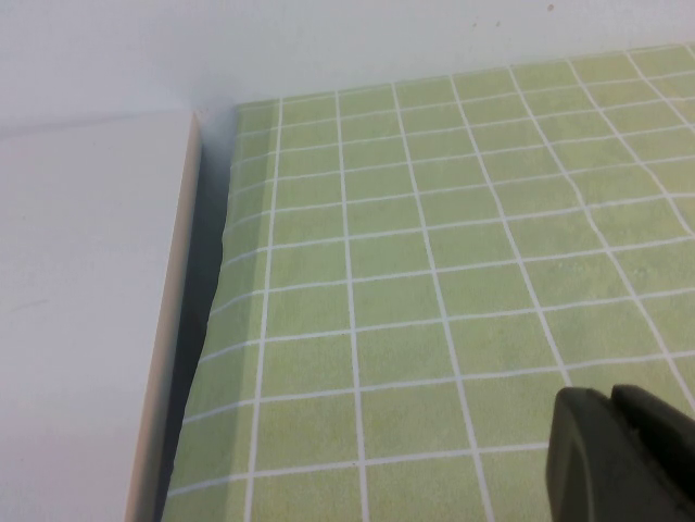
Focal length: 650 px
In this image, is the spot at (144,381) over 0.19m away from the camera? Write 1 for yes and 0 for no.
1
